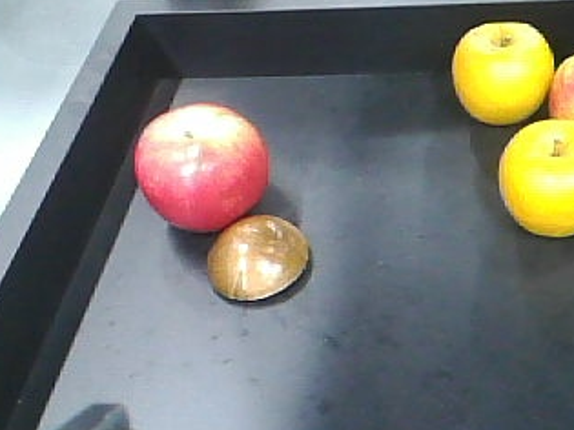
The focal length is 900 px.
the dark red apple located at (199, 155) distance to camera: 62 centimetres
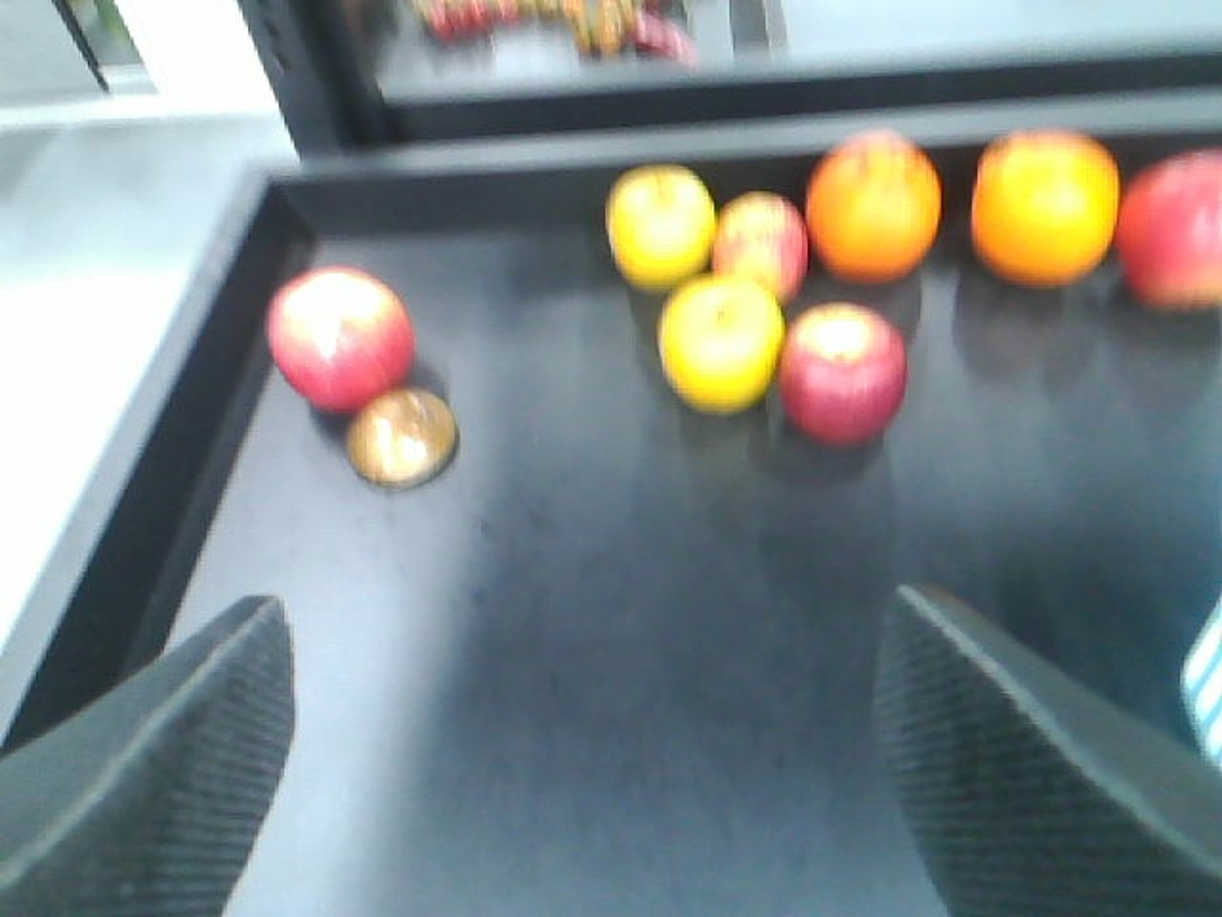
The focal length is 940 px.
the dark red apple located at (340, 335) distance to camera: 61 centimetres
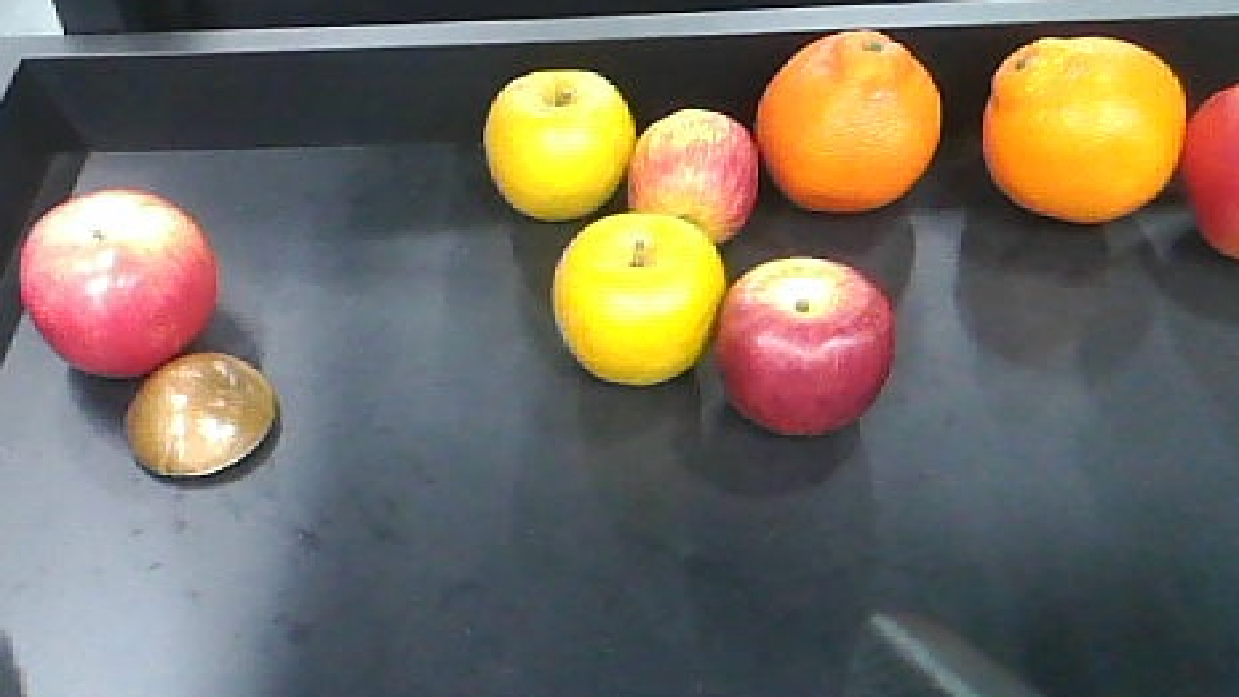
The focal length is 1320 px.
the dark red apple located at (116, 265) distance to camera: 62 centimetres
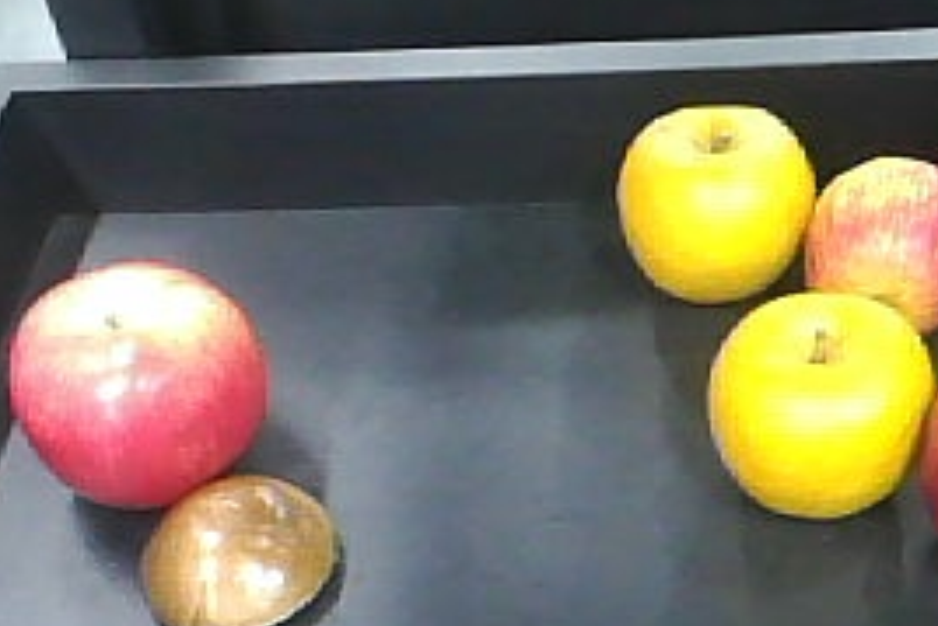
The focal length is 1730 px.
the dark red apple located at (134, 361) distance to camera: 62 centimetres
